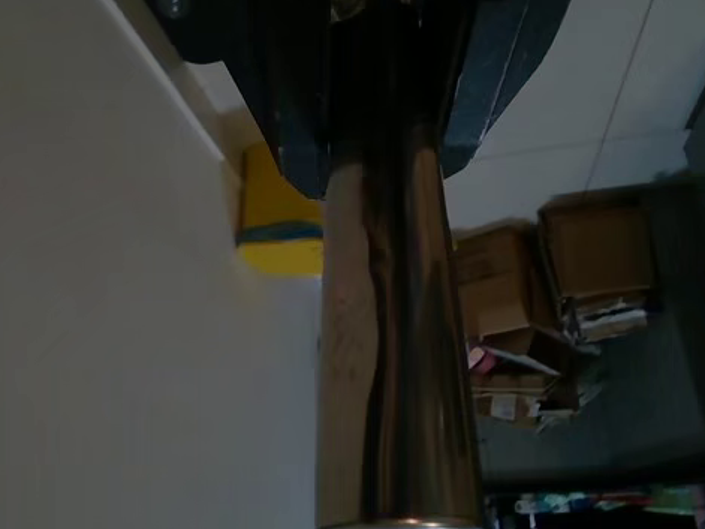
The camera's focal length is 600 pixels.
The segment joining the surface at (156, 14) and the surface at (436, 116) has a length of 42.4 inches.
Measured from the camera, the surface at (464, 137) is 3.2 inches away.
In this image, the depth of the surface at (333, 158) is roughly 3.1 inches.
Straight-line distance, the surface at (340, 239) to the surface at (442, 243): 0.5 inches.
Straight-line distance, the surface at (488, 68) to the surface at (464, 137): 0.4 inches.
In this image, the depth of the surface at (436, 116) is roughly 3.1 inches.
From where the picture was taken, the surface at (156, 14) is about 39.7 inches away.
